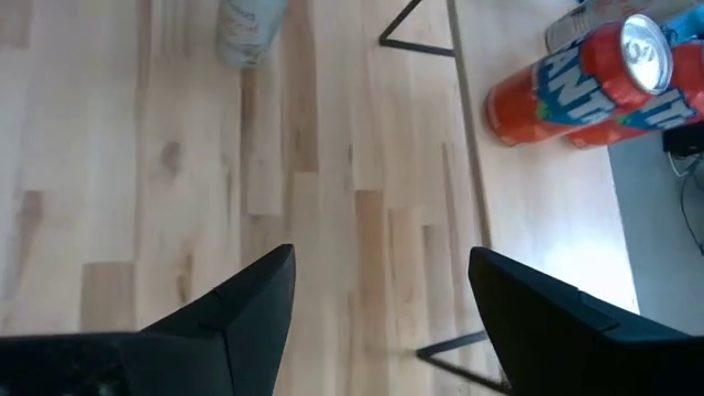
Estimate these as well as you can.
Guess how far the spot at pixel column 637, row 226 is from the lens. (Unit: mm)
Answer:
2086 mm
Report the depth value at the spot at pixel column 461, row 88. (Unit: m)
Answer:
0.339 m
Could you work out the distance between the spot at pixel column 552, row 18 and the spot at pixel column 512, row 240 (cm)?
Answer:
26.8 cm
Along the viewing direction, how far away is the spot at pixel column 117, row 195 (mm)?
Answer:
327 mm
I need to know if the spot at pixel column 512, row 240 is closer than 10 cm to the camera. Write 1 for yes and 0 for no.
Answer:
0
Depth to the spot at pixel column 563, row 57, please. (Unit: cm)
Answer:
25.4 cm
